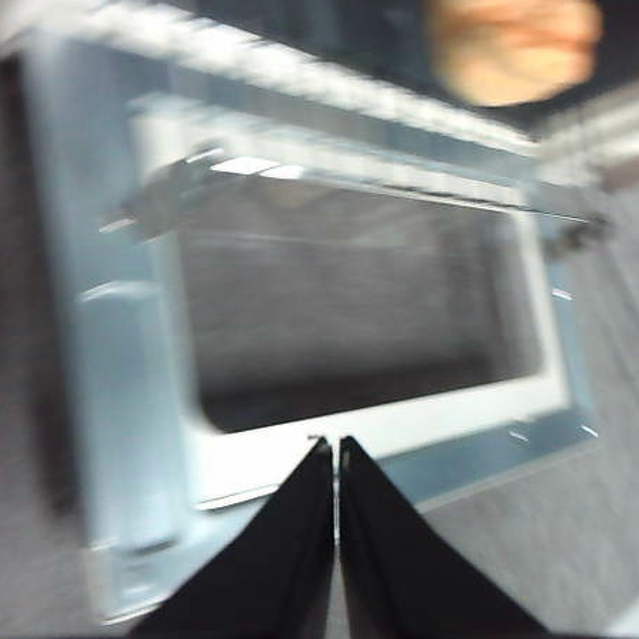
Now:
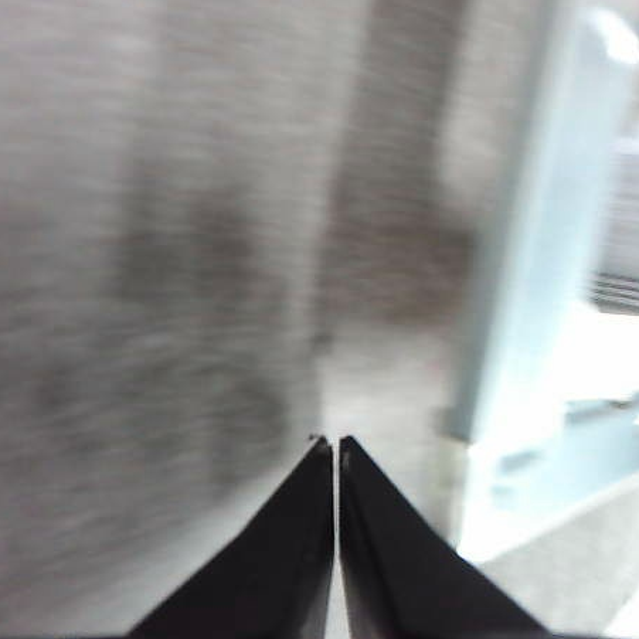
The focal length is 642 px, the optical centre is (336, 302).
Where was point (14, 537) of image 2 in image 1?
out of view
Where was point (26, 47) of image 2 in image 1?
out of view
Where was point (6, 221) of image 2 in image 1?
out of view
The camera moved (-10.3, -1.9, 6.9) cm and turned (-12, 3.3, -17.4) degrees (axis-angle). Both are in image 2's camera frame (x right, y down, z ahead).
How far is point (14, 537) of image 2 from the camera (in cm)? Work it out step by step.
Same point in image 1: out of view, so can't triangulate
Depth: about 9.3 cm
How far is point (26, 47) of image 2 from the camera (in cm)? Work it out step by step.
Same point in image 1: out of view, so can't triangulate
Depth: about 8.0 cm
